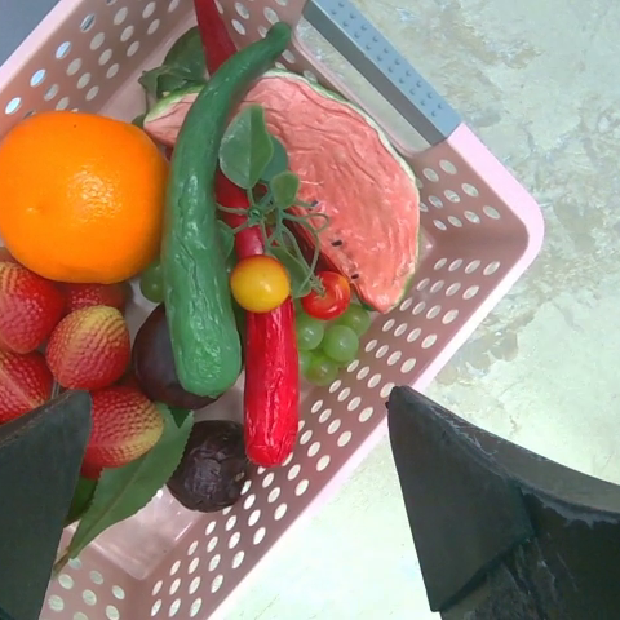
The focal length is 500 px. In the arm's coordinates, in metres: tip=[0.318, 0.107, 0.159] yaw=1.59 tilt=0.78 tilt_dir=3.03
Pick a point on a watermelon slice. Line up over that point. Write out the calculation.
Watermelon slice: pixel (344, 181)
Going straight down, the gripper lands at: (227, 371)
Offset right in the image ≈ 0.058 m
Offset up in the image ≈ 0.082 m
Image right, in the arm's axes = (cos(yaw), sin(yaw)) = (cos(1.59), sin(1.59)) = (-0.019, 1.000)
Image up, in the arm's axes = (-sin(yaw), cos(yaw)) = (-1.000, -0.019)
Move = offset right × image right + offset up × image up = 0.058 × (-0.019, 1.000) + 0.082 × (-1.000, -0.019) = (-0.083, 0.056) m
Goal = tip + move = (0.318, 0.107) + (-0.083, 0.056) = (0.235, 0.163) m
Distance to move = √((-0.083)² + 0.056²) = 0.100 m
Lined up already (within 0.02 m)? 0.100 ≥ 0.02, so no
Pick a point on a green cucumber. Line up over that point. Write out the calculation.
Green cucumber: pixel (198, 246)
Going straight down, the gripper lands at: (227, 371)
Offset right in the image ≈ -0.011 m
Offset up in the image ≈ 0.048 m
Image right, in the arm's axes = (cos(yaw), sin(yaw)) = (cos(1.59), sin(1.59)) = (-0.019, 1.000)
Image up, in the arm's axes = (-sin(yaw), cos(yaw)) = (-1.000, -0.019)
Move = offset right × image right + offset up × image up = -0.011 × (-0.019, 1.000) + 0.048 × (-1.000, -0.019) = (-0.048, -0.012) m
Goal = tip + move = (0.318, 0.107) + (-0.048, -0.012) = (0.270, 0.095) m
Distance to move = √((-0.048)² + (-0.012)²) = 0.049 m
Lined up already (within 0.02 m)? 0.049 ≥ 0.02, so no
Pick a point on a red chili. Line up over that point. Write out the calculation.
Red chili: pixel (270, 375)
Going straight down, the gripper lands at: (227, 371)
Offset right in the image ≈ 0.021 m
Offset up in the image ≈ -0.007 m
Image right, in the arm's axes = (cos(yaw), sin(yaw)) = (cos(1.59), sin(1.59)) = (-0.019, 1.000)
Image up, in the arm's axes = (-sin(yaw), cos(yaw)) = (-1.000, -0.019)
Move = offset right × image right + offset up × image up = 0.021 × (-0.019, 1.000) + (-0.007) × (-1.000, -0.019) = (0.007, 0.021) m
Goal = tip + move = (0.318, 0.107) + (0.007, 0.021) = (0.325, 0.128) m
Distance to move = √(0.007² + 0.021²) = 0.022 m
Lined up already (within 0.02 m)? 0.022 ≥ 0.02, so no
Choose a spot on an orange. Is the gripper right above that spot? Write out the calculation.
Orange: pixel (76, 194)
Going straight down, the gripper lands at: (227, 371)
Offset right in the image ≈ -0.056 m
Offset up in the image ≈ 0.066 m
Image right, in the arm's axes = (cos(yaw), sin(yaw)) = (cos(1.59), sin(1.59)) = (-0.019, 1.000)
Image up, in the arm's axes = (-sin(yaw), cos(yaw)) = (-1.000, -0.019)
Move = offset right × image right + offset up × image up = -0.056 × (-0.019, 1.000) + 0.066 × (-1.000, -0.019) = (-0.065, -0.057) m
Goal = tip + move = (0.318, 0.107) + (-0.065, -0.057) = (0.253, 0.050) m
Distance to move = √((-0.065)² + (-0.057)²) = 0.086 m
Lined up (within 0.02 m)? 0.086 ≥ 0.02, so no
